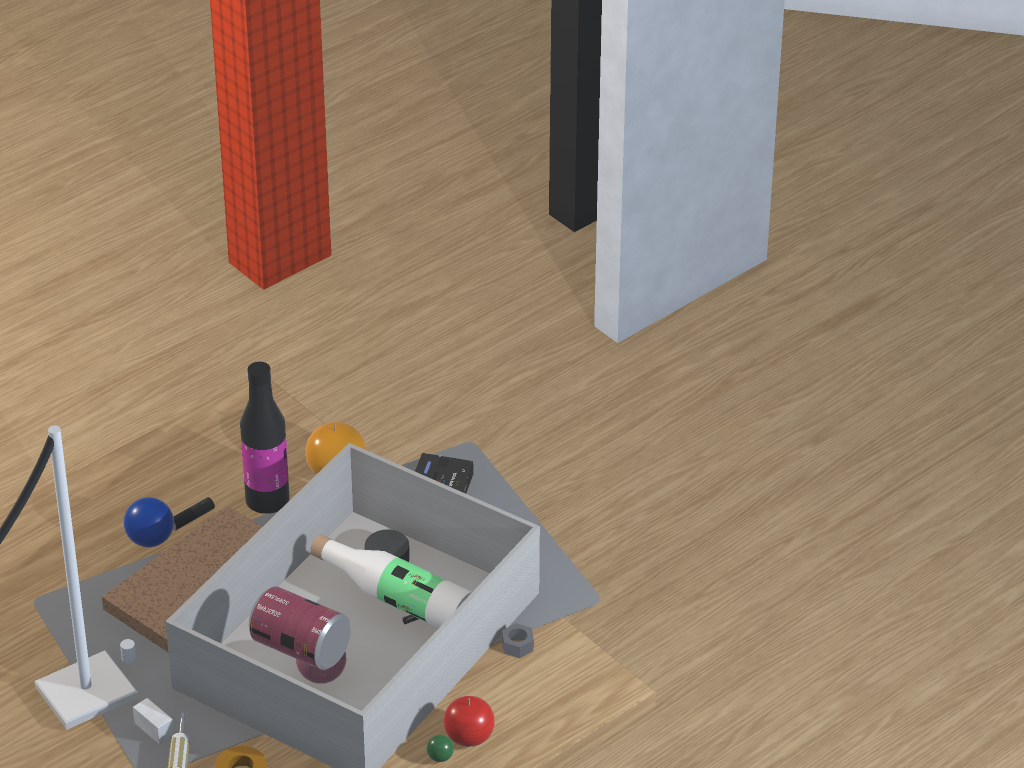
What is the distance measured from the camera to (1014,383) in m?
5.40

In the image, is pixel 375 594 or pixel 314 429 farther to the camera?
pixel 314 429

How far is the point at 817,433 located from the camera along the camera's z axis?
17.392 feet

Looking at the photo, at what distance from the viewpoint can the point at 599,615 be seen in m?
4.97

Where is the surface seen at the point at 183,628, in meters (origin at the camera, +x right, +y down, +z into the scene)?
(-0.409, 0.304, 3.914)

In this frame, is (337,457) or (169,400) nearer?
(337,457)

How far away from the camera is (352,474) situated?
420.4cm

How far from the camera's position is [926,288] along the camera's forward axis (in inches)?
220.44

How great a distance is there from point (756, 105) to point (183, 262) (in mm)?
1075

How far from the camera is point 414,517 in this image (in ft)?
13.72

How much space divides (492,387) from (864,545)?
72.1cm

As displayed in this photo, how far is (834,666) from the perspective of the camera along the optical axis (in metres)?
4.88

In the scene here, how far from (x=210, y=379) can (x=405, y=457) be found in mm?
395

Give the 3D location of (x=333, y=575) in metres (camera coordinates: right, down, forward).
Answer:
(-0.236, 0.253, 4.155)

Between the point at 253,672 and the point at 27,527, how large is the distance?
511 millimetres

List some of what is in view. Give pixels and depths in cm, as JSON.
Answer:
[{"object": "bottle", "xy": [394, 580], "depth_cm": 404.8}, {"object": "cap", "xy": [128, 651], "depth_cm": 402.1}]

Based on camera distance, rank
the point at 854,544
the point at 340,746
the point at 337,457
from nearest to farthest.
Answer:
1. the point at 340,746
2. the point at 337,457
3. the point at 854,544

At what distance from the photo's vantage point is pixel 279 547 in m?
4.10
